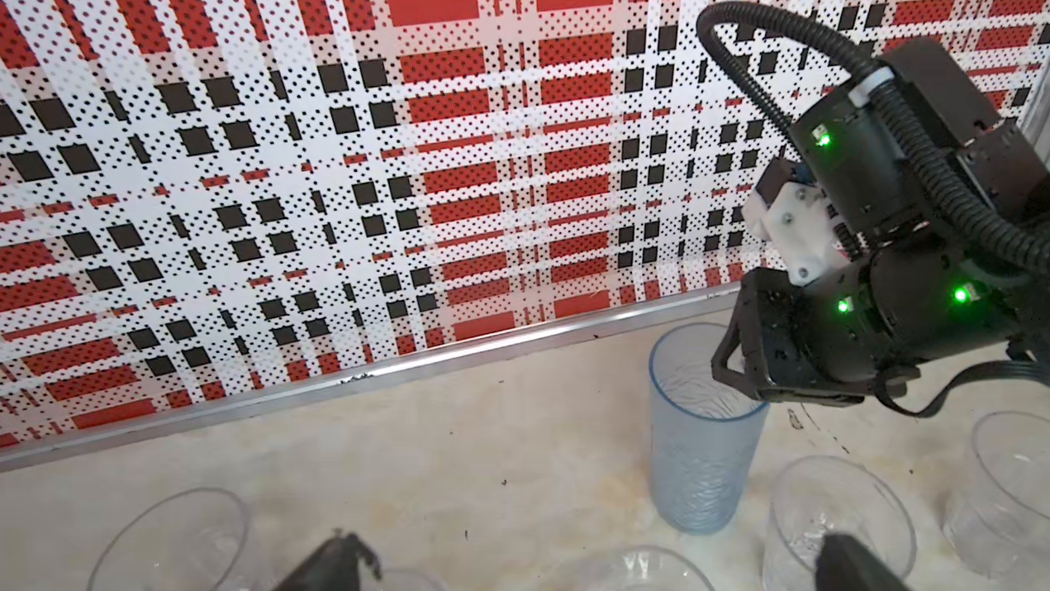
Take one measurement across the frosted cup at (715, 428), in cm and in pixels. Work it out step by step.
Physical size: about 7.1 cm
Edge pixels: (651, 428), (761, 428)
Size in the image = 761 - 651 = 110 px
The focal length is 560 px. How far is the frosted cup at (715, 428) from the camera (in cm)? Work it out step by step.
Depth = focal length * physical size / size in the image = 560 * 7.1 / 110 = 36.1 cm
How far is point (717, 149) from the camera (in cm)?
59.9
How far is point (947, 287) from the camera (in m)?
0.23
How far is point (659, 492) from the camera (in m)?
0.43
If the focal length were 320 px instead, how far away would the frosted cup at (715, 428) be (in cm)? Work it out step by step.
Depth = focal length * physical size / size in the image = 320 * 7.1 / 110 = 20.7 cm
